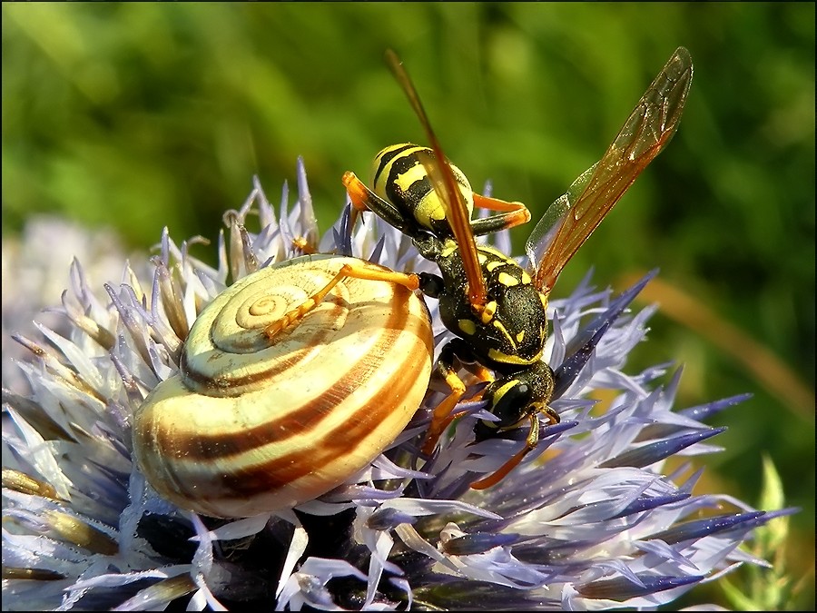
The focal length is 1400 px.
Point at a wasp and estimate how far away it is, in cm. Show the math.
Location: (488, 272)
Endpoints: (423, 450), (681, 47)
Size in pixels = √((681 - 423)² + (450 - 47)²) = 479 px
Real size ≈ 2.3 cm
Depth = focal length × real size / size in pixels = 1400 × 2.3 / 479 = 6.7 cm
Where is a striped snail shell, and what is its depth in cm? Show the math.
Location: (285, 391)
Endpoints: (149, 481), (421, 301)
Size in pixels = √((421 - 149)² + (481 - 301)²) = 326 px
Real size ≈ 1.4 cm
Depth = focal length × real size / size in pixels = 1400 × 1.4 / 326 = 6.0 cm
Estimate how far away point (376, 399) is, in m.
0.059
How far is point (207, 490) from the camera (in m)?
0.059
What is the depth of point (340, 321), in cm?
6.1
